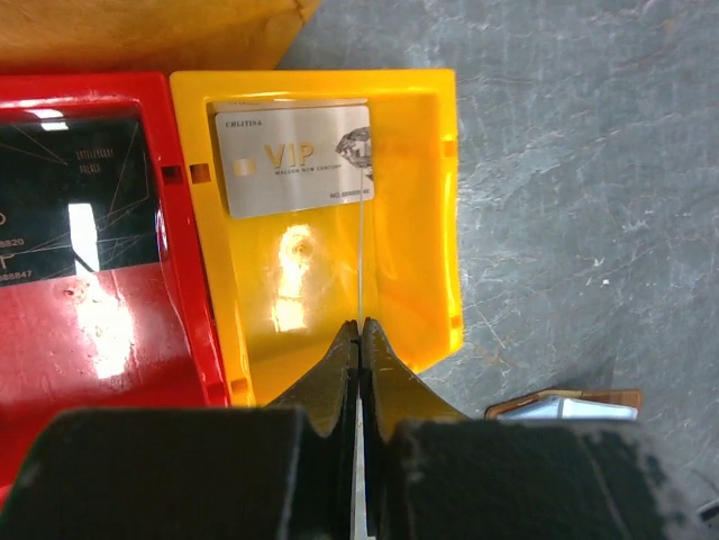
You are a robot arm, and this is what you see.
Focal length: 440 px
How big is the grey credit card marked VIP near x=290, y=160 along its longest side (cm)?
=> 8.5
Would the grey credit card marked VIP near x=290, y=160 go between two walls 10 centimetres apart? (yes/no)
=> Yes.
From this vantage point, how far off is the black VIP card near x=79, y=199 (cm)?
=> 19.7
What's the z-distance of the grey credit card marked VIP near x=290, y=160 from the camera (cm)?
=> 24.0
